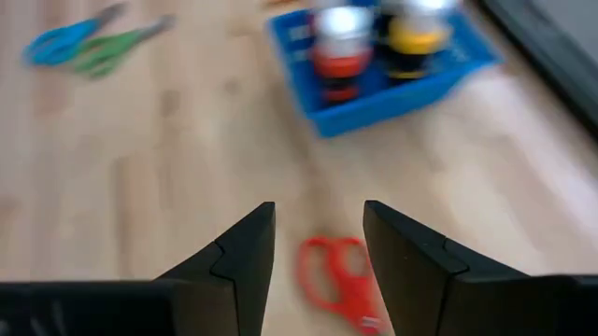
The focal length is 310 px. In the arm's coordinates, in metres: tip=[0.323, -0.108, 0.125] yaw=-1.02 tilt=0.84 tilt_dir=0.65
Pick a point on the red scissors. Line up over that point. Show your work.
Red scissors: at (341, 279)
Going straight down, the gripper lands at: (333, 271)
Gap right in the image ≈ 0.006 m
Gap up in the image ≈ -0.006 m
Image right, in the arm's axes = (cos(yaw), sin(yaw)) = (cos(-1.02), sin(-1.02)) = (0.523, -0.852)
Image up, in the arm's axes = (-sin(yaw), cos(yaw)) = (0.852, 0.523)
Move = gap right × image right + gap up × image up = 0.006 × (0.523, -0.852) + (-0.006) × (0.852, 0.523) = (-0.002, -0.008) m
New position = tip + move = (0.323, -0.108) + (-0.002, -0.008) = (0.321, -0.116) m
Length of the move = √((-0.002)² + (-0.008)²) = 0.008 m
Lined up already (within 0.02 m)? 0.008 < 0.02, so yes
